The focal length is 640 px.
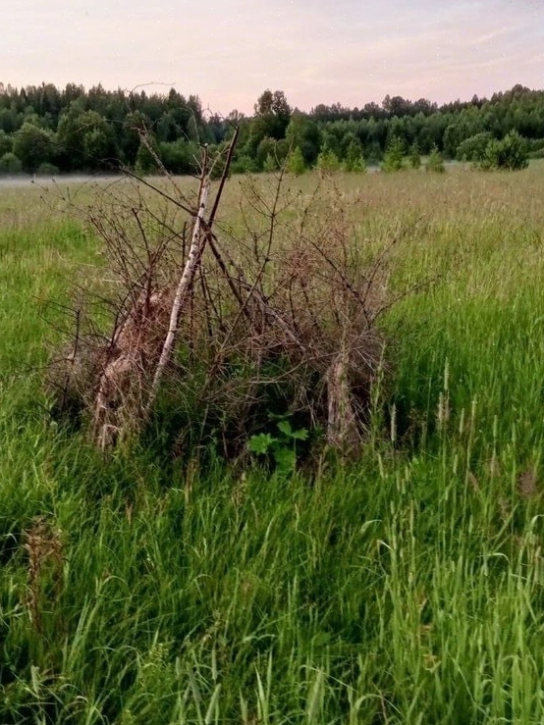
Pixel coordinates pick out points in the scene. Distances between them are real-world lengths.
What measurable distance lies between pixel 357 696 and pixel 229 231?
2.06 m

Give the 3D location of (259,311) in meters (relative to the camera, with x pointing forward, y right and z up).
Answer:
(2.80, -0.06, 0.23)

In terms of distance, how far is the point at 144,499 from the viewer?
2.09 m

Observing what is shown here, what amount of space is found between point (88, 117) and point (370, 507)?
2130 millimetres

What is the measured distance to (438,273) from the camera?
16.5 feet

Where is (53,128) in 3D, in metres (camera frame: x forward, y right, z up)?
(5.01, -1.76, 1.89)

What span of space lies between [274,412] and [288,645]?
1226mm

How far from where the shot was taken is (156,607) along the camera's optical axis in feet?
5.55

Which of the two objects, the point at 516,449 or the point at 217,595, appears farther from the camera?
the point at 516,449

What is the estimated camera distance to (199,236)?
2528 mm

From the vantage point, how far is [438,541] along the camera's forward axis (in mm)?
1894

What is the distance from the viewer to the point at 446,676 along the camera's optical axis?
56.5 inches

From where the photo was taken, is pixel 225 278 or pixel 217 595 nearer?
pixel 217 595

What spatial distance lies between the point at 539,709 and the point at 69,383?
2.16 m

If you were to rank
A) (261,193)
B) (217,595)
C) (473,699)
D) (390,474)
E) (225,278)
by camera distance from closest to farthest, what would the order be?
(473,699) → (217,595) → (390,474) → (225,278) → (261,193)

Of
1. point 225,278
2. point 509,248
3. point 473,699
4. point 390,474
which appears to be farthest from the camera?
point 509,248

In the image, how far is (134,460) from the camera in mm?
2364

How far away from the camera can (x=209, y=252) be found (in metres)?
3.32

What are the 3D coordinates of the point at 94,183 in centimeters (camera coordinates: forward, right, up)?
(347, -99, 99)

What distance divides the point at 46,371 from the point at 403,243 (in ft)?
13.1

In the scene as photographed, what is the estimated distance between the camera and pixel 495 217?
25.3 ft

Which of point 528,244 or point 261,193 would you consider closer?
point 261,193

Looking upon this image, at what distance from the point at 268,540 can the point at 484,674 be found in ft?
2.29
